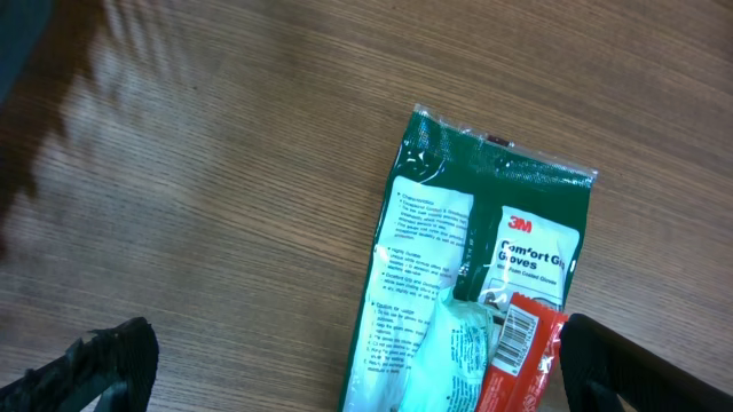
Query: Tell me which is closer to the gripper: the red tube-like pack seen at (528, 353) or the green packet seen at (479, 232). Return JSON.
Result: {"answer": "red tube-like pack"}
